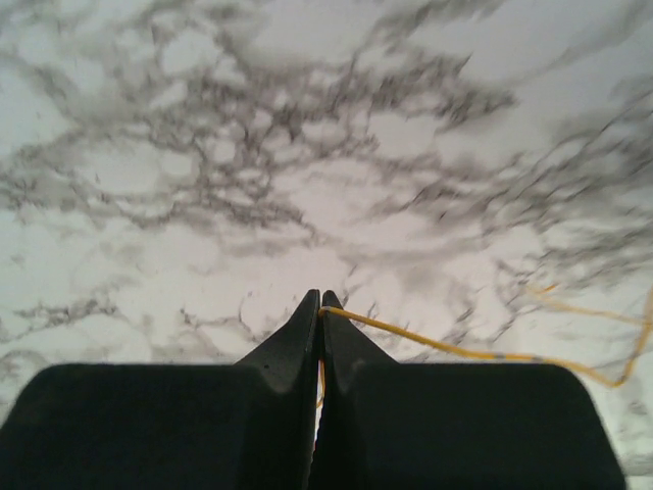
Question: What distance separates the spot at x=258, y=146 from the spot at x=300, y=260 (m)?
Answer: 0.106 meters

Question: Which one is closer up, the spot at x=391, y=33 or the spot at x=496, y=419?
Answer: the spot at x=496, y=419

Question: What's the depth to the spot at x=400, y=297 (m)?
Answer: 0.333 meters

